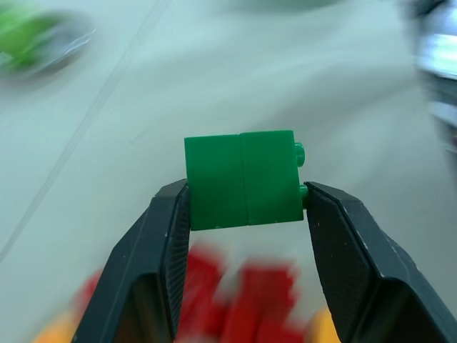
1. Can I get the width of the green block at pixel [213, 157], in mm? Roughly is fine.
19 millimeters
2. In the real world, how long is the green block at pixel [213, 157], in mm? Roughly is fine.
31 millimeters
